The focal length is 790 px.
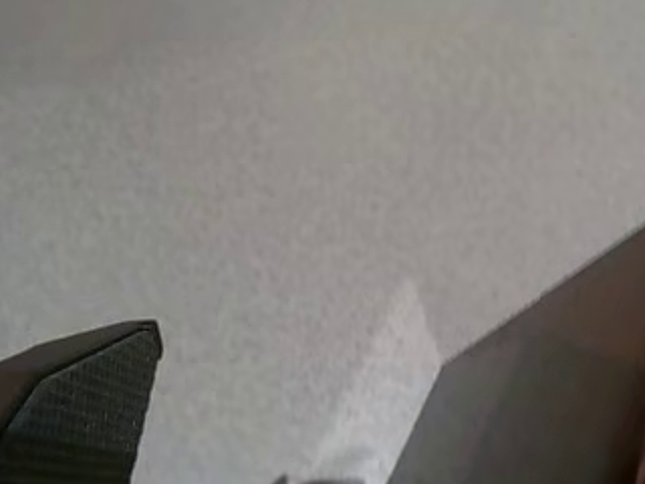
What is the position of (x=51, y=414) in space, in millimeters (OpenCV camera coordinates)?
(-28, 18, 83)

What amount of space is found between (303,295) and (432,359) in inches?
4.59

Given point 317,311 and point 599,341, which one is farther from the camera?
point 317,311

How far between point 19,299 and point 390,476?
32.0 centimetres

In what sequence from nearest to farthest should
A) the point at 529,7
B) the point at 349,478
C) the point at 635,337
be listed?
the point at 635,337 < the point at 349,478 < the point at 529,7

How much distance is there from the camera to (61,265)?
0.653m

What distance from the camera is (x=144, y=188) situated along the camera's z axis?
685mm

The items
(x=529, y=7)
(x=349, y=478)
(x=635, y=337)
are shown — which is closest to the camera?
(x=635, y=337)

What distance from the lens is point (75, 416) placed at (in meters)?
0.087

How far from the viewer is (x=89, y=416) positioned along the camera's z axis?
0.090 metres

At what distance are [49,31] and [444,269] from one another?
16.73 inches

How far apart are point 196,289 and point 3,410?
0.570 meters

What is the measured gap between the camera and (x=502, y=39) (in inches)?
29.97

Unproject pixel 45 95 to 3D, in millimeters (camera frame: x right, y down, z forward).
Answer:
(-242, -129, 725)

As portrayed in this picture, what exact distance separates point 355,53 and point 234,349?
309 mm

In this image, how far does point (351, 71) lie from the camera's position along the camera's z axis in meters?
0.742

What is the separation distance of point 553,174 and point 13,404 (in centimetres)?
66.3

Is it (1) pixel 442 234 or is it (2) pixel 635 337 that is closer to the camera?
(2) pixel 635 337

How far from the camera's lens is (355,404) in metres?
0.607

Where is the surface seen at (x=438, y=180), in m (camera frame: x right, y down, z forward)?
(0.104, -0.055, 0.691)

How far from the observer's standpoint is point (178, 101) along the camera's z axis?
2.374ft

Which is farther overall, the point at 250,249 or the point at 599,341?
the point at 250,249

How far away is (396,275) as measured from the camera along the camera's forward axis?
2.141 ft
